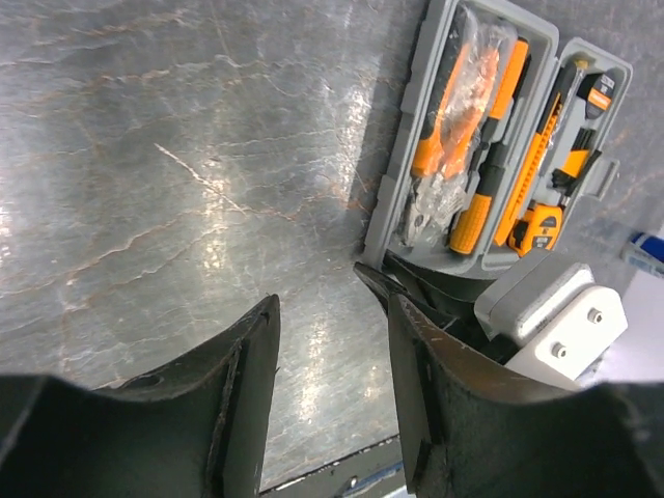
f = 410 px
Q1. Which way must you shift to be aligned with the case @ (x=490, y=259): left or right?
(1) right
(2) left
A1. (1)

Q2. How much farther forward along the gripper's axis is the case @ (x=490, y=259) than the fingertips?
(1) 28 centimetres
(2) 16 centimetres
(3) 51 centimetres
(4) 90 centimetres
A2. (2)

